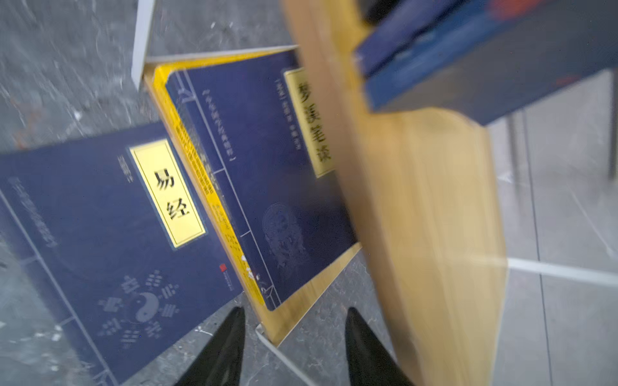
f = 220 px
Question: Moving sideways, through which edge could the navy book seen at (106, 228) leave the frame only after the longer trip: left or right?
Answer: Right

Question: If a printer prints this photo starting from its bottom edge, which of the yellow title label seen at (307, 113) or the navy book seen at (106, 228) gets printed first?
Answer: The navy book

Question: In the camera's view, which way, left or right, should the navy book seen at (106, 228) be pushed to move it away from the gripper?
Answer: Left

